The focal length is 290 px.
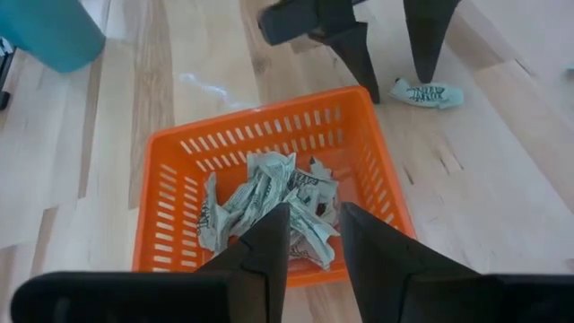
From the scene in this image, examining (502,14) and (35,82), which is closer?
(502,14)

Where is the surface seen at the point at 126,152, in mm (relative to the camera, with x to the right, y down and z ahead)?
(-154, -10, 278)

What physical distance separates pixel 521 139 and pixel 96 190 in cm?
35.2

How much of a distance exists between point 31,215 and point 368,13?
14.93 inches

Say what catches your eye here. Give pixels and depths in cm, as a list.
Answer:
- bin (170, 234): 19.2 cm

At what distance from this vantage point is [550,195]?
0.616 ft

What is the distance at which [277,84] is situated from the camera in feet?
0.910

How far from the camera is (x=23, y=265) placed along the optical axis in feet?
0.804

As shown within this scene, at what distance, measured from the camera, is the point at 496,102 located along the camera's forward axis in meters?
0.224

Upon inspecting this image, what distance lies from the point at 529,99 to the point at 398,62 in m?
0.103

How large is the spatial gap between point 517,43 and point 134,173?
35.3cm

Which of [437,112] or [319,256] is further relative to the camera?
[437,112]

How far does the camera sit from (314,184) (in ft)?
0.667

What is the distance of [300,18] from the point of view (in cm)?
17.9

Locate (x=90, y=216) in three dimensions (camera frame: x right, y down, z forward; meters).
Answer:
(-0.174, 0.047, 0.254)

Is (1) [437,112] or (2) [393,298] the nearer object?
(2) [393,298]

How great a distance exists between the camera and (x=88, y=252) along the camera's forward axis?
23.9 centimetres

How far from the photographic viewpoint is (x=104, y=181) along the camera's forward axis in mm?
268
